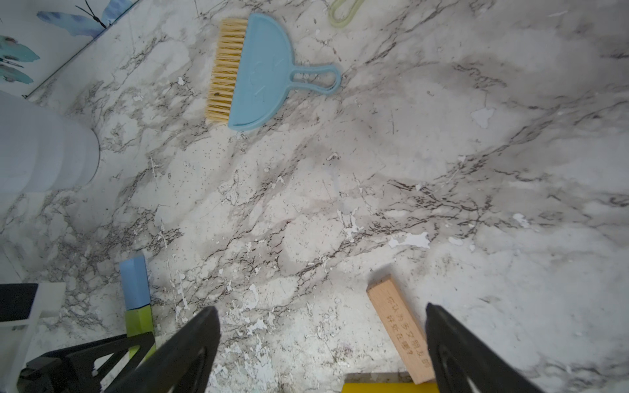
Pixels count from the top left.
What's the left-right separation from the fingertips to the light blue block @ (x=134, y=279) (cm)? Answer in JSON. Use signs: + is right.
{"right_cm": -23.8}
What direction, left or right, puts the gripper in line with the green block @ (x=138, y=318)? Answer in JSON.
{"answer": "left"}
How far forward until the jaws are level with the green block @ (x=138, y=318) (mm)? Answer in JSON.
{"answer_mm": 121}
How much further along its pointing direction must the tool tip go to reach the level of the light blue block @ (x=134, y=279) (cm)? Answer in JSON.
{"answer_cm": 14.5}
